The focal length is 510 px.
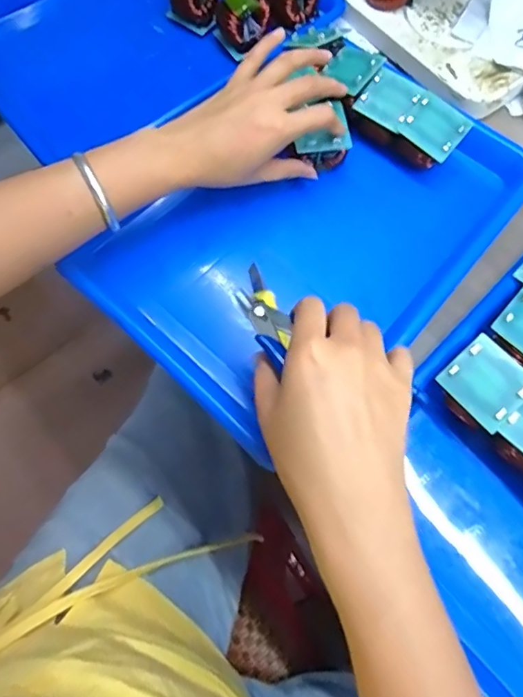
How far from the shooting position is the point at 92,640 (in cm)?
40.3

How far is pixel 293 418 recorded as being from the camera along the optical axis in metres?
0.256

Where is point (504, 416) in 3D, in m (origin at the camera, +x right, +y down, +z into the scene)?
(0.150, 0.039, 0.316)

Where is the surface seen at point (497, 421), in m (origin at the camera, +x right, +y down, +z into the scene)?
(0.146, 0.042, 0.316)

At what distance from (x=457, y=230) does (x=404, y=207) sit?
47mm

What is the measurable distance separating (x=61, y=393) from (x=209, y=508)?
718 millimetres

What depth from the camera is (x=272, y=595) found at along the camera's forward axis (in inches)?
21.49

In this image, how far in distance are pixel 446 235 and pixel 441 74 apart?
16.1 cm

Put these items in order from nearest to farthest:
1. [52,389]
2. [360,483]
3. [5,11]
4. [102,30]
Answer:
1. [360,483]
2. [5,11]
3. [102,30]
4. [52,389]

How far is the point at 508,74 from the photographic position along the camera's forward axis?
1.410 ft

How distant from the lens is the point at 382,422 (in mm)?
252

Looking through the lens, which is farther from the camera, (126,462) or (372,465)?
(126,462)

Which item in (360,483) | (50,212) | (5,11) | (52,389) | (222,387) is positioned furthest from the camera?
(52,389)

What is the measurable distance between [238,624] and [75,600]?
16.8 cm

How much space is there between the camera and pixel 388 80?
1.314ft

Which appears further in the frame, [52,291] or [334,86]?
[52,291]

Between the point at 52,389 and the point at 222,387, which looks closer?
the point at 222,387

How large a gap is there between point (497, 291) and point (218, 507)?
1.138ft

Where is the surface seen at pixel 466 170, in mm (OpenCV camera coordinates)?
(176, -153, 408)

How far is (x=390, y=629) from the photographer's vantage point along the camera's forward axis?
0.245 m

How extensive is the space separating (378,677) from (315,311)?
169mm

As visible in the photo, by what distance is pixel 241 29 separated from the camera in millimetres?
440

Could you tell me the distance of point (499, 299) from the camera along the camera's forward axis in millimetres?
361
